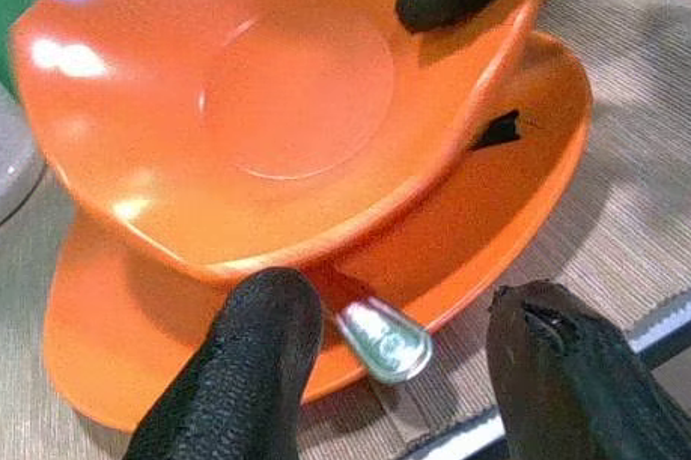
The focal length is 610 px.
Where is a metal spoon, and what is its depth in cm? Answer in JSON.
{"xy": [383, 338], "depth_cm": 17.8}
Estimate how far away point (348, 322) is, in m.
0.185
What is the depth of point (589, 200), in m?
0.203
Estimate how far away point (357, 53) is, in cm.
23.7
